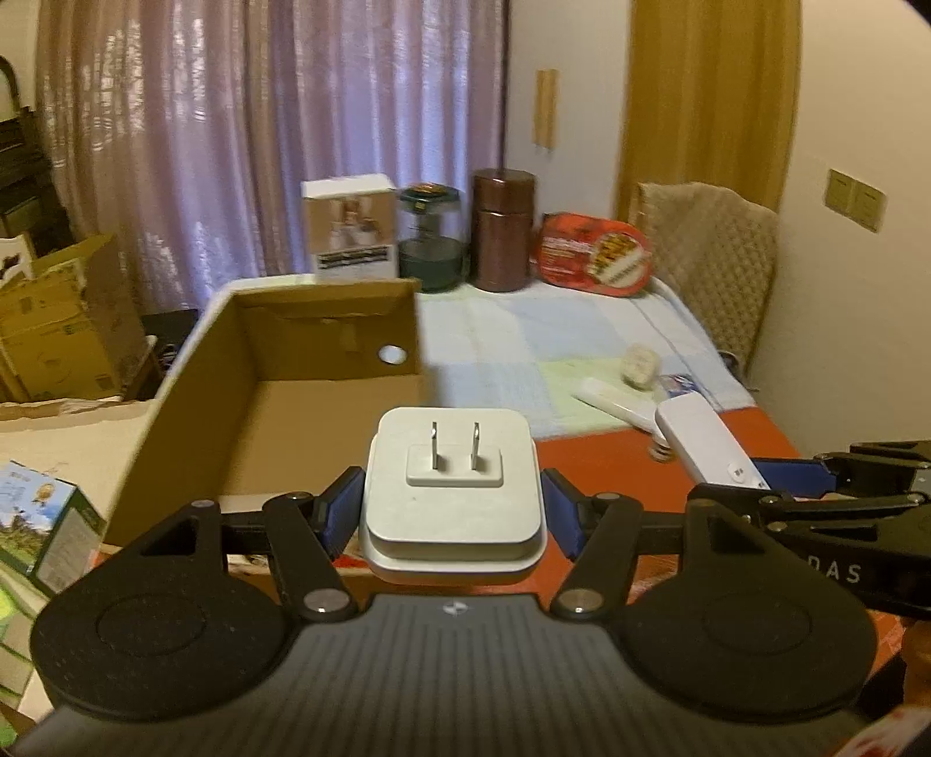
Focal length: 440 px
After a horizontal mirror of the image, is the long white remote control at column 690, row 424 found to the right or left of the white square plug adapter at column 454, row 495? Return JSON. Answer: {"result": "left"}
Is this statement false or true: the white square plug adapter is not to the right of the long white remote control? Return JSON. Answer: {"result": "true"}
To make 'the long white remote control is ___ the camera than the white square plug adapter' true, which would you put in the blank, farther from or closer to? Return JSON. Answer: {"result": "farther from"}
